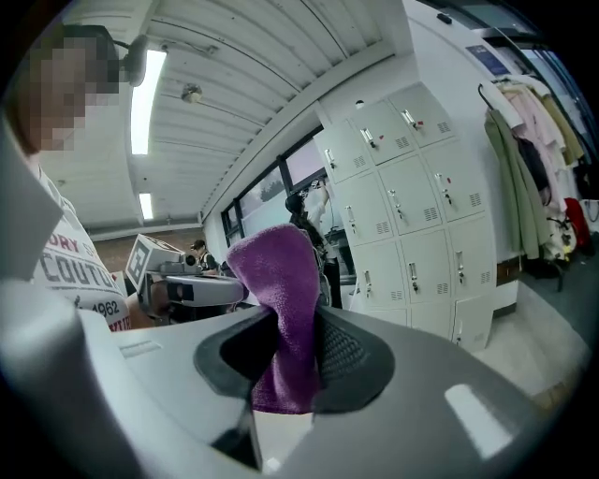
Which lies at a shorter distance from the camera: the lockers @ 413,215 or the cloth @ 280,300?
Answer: the cloth
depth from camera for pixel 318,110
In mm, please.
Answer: roughly 1365 mm
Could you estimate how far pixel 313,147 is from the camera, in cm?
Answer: roughly 190.6 cm
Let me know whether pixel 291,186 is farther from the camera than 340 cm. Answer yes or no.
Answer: no
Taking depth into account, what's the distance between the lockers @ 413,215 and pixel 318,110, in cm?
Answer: roughly 161.5 cm
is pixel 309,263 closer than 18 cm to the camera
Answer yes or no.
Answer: yes
